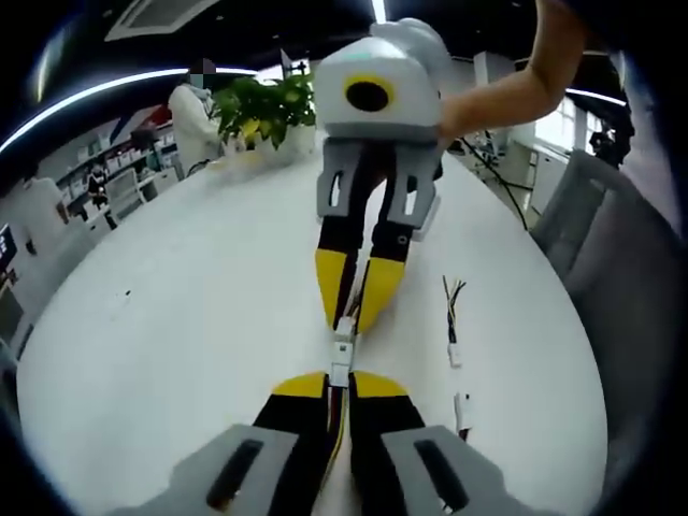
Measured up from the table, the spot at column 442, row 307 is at 0.0 centimeters.
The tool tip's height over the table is 3.0 centimeters.
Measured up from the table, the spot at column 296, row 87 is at 23.6 centimeters.
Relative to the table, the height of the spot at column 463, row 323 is 0.0 centimeters.
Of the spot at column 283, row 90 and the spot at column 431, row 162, the spot at column 283, row 90 is higher.
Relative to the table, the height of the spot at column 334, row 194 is 9.3 centimeters.
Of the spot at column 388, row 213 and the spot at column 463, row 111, the spot at column 388, row 213 is lower.
